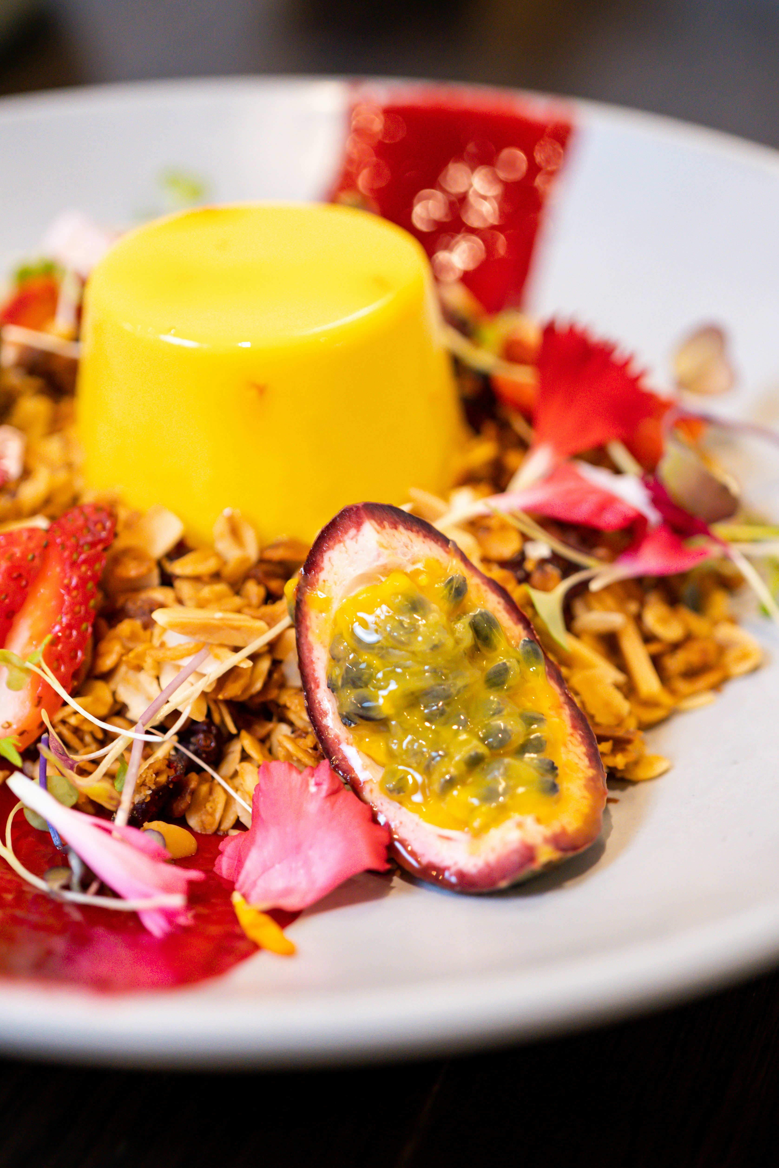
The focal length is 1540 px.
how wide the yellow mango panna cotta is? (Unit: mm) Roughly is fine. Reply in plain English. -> Just about 62 mm.
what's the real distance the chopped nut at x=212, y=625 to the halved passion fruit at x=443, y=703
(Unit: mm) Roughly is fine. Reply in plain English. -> Somewhere around 41 mm.
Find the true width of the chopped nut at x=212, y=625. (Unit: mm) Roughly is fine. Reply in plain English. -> Just about 5 mm.
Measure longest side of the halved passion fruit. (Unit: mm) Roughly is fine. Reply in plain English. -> around 55 mm
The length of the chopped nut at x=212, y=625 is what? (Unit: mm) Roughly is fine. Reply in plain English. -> close to 17 mm
